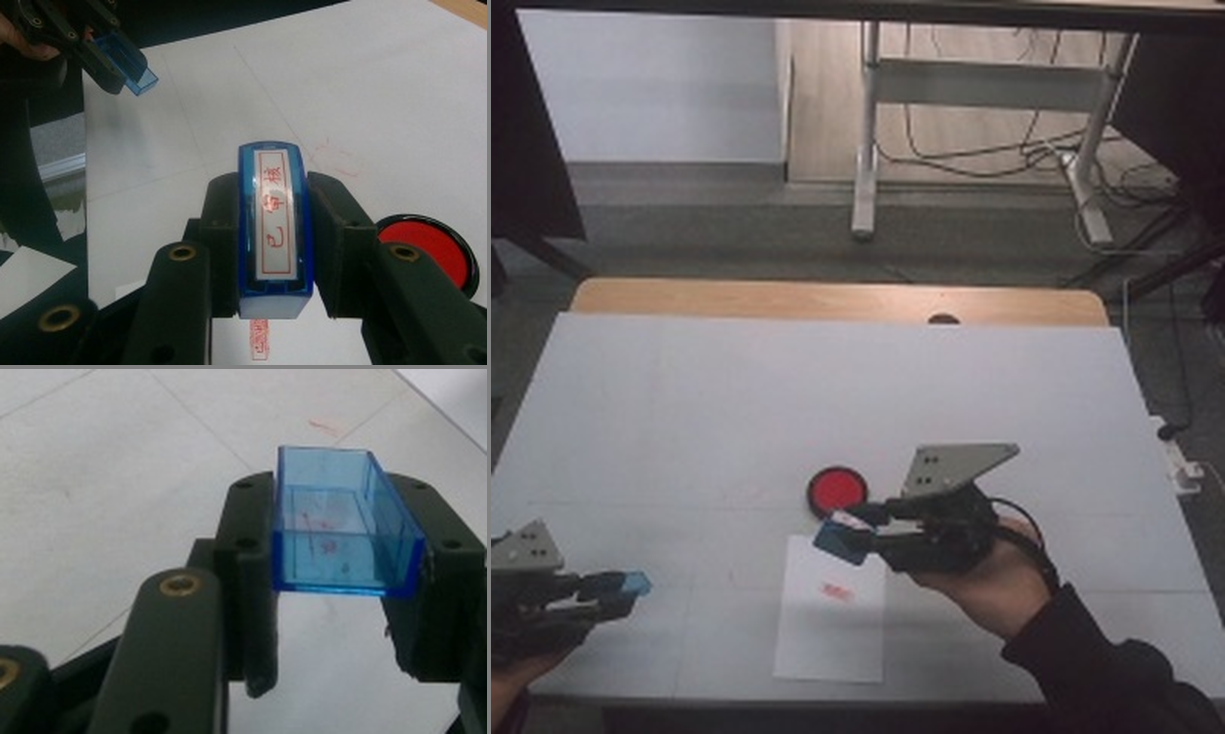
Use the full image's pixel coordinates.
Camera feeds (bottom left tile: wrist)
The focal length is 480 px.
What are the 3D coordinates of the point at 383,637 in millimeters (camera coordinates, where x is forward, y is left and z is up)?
(175, -52, -32)

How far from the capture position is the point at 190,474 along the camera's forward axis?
19.5 cm

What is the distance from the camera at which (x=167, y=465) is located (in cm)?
19.6

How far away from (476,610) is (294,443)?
0.143 meters

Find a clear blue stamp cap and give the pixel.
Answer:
(339, 521)

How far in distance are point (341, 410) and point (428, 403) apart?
0.150 ft

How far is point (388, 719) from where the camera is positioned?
0.532 ft

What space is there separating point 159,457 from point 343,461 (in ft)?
0.368

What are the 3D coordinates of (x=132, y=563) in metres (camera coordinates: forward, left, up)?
(0.177, 0.039, -0.004)

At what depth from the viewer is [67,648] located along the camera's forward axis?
6.38 inches

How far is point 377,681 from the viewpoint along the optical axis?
16.7cm

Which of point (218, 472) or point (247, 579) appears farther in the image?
point (218, 472)

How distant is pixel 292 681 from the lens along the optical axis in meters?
0.165

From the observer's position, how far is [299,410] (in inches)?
8.48

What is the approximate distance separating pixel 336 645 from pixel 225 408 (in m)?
0.112

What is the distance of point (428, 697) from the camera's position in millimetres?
167

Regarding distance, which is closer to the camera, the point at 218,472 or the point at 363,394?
the point at 218,472

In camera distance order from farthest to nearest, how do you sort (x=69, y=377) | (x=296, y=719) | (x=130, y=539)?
(x=69, y=377)
(x=130, y=539)
(x=296, y=719)
